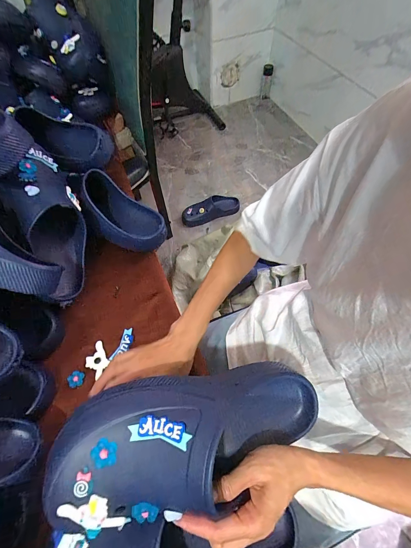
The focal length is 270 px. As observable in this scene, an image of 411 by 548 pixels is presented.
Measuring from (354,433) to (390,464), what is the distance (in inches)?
3.50

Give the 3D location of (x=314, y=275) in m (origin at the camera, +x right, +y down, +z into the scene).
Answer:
(0.154, 0.002, 0.381)

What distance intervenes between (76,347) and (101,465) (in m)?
0.237

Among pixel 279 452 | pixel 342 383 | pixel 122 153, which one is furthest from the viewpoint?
pixel 122 153

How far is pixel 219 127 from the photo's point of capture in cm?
186.3

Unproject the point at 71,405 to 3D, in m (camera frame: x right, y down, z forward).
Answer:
(-0.208, 0.203, 0.417)

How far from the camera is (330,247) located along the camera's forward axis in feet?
1.065

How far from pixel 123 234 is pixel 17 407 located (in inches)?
12.93

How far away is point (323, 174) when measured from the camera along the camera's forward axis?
0.955 feet

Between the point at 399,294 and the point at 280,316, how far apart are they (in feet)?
0.971

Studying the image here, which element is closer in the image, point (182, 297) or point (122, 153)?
point (122, 153)

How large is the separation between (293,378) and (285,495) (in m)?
0.112

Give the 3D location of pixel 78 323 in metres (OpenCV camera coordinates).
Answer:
(-0.221, 0.086, 0.469)

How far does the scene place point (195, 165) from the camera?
1.687m

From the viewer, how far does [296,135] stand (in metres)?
1.705

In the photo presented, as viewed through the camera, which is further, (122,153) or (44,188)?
(122,153)

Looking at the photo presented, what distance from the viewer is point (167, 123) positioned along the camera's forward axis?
5.799 feet

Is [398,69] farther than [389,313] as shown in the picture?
Yes

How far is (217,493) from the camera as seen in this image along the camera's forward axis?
27.3 cm

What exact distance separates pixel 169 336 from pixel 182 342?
0.93 inches

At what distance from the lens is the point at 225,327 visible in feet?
1.918

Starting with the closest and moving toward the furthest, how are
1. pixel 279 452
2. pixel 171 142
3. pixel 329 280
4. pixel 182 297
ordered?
1. pixel 279 452
2. pixel 329 280
3. pixel 182 297
4. pixel 171 142

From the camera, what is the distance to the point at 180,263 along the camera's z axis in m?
1.200
